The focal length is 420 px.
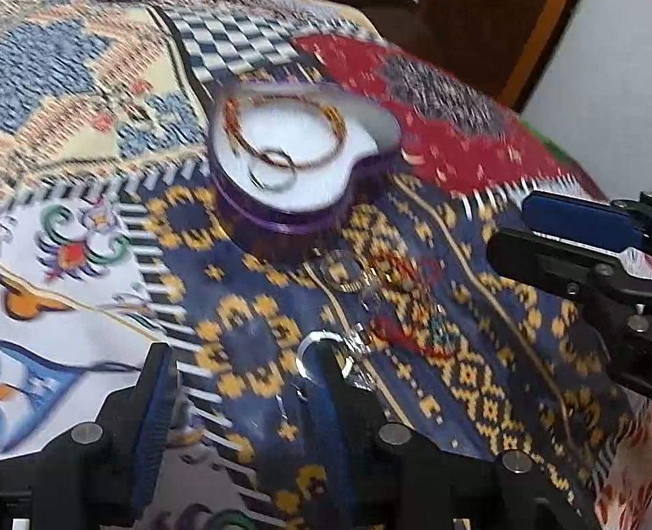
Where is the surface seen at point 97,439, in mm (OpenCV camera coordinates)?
(-45, 37, 71)

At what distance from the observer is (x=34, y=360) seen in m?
0.113

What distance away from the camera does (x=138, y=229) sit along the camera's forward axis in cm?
17.5

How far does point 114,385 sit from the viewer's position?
117 mm

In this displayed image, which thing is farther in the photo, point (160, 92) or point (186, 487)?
point (160, 92)

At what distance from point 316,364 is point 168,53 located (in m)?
0.244

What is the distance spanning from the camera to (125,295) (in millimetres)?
154

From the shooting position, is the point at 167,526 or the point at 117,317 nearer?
the point at 167,526

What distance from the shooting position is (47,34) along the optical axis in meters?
0.220

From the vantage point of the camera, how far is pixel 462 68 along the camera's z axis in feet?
5.871

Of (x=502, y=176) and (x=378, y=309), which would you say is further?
(x=502, y=176)

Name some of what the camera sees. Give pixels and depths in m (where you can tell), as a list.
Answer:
- silver ring (326, 351)
- purple heart-shaped box (296, 166): 0.190 m
- beaded bracelet (281, 131)

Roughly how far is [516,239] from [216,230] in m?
0.129

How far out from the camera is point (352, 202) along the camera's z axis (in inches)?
7.91

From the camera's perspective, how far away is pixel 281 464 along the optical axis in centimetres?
12.9

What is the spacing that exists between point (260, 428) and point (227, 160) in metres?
0.119

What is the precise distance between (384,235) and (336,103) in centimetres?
7.7

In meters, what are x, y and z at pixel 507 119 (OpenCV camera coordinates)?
(0.154, -0.116, 0.307)
